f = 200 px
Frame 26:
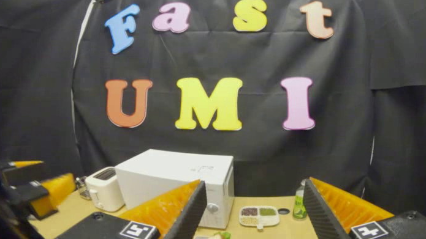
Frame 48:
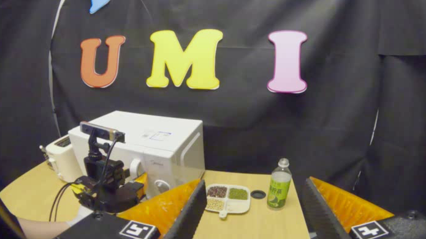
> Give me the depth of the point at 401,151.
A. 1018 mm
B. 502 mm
B.
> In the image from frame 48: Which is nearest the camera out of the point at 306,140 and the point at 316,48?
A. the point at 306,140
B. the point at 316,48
B.
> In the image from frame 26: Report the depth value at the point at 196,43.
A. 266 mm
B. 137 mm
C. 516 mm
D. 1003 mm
D.
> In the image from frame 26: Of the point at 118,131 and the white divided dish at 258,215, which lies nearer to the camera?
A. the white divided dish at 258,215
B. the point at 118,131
A.
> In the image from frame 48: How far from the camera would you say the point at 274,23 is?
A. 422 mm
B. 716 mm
B.
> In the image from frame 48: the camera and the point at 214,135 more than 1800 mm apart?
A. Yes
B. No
B.
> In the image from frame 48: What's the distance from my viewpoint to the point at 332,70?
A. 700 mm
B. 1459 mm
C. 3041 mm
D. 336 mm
A.
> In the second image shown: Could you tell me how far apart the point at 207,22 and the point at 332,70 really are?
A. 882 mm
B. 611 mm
B.
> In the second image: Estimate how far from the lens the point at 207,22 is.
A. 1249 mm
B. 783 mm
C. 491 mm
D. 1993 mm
B.
